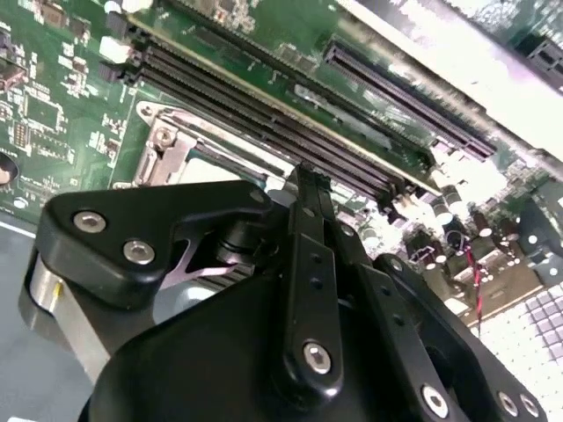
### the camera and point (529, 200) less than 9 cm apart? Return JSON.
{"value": false}

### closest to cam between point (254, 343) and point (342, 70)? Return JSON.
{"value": "point (254, 343)"}

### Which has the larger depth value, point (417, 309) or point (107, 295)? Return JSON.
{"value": "point (417, 309)"}

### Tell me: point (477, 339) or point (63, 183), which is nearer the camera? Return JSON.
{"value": "point (477, 339)"}

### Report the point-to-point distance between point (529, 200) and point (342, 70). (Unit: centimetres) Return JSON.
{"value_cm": 12.6}

